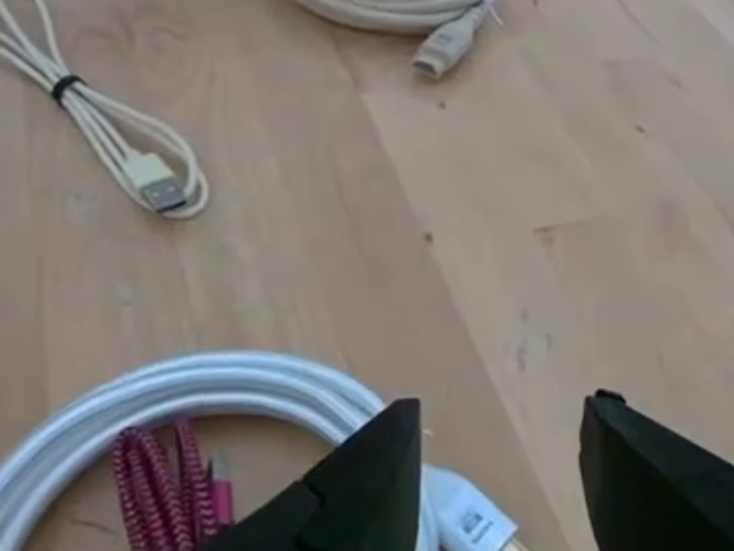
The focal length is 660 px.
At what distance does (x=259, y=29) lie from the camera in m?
0.342

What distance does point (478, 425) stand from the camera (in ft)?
0.716

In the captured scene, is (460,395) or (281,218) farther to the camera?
(281,218)

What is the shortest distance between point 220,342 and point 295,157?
9.6 centimetres

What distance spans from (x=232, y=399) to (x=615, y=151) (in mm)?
218

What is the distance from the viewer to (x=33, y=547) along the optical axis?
0.187 metres

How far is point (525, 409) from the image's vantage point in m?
0.223

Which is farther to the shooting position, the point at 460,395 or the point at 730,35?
the point at 730,35

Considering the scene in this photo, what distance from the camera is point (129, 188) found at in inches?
10.46

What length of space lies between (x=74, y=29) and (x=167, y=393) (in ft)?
0.692

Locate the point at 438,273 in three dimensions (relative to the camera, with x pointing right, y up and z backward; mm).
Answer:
(28, 1, -257)

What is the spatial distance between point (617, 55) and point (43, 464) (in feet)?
1.107

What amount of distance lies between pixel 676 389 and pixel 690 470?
0.180 metres

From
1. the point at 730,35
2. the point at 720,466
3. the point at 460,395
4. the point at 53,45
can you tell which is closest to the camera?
the point at 720,466

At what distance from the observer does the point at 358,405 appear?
0.201 meters

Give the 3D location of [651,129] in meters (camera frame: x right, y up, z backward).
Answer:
(0.145, 0.075, -0.325)

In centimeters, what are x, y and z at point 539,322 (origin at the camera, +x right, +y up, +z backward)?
(6.7, -1.8, -24.6)

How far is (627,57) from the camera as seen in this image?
361 millimetres

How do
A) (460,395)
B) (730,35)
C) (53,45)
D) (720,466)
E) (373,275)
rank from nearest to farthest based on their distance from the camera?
(720,466), (460,395), (373,275), (53,45), (730,35)

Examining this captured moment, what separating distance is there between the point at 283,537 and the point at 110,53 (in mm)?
307

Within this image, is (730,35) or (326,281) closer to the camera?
(326,281)

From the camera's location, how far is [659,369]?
0.779 feet

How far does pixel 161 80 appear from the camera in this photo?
312 mm
